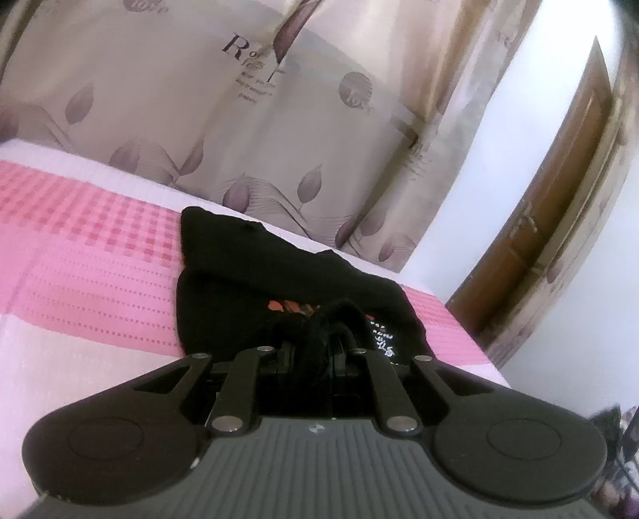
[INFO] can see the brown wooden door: 1
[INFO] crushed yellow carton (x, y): no crushed yellow carton in this image
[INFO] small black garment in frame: 1
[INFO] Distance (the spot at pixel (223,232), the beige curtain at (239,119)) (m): 0.213
